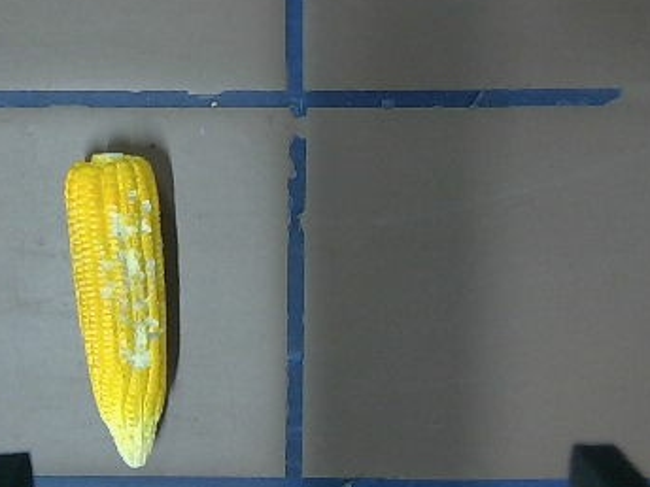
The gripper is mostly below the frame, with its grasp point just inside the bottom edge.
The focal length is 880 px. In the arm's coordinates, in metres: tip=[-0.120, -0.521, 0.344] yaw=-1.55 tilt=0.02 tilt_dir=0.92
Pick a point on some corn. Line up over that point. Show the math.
Corn: pixel (114, 223)
Going straight down, the gripper lands at: (260, 192)
Offset right in the picture ≈ -0.079 m
Offset up in the picture ≈ -0.008 m
Picture right, in the arm's axes = (cos(yaw), sin(yaw)) = (cos(-1.55), sin(-1.55)) = (0.021, -1.000)
Picture up, in the arm's axes = (-sin(yaw), cos(yaw)) = (1.000, 0.021)
Move = offset right × picture right + offset up × picture up = -0.079 × (0.021, -1.000) + (-0.008) × (1.000, 0.021) = (-0.010, 0.079) m
New position = tip + move = (-0.120, -0.521) + (-0.010, 0.079) = (-0.130, -0.442) m
Length of the move = √((-0.010)² + 0.079²) = 0.080 m
Already lined up (within 0.02 m)? 0.080 ≥ 0.02, so no
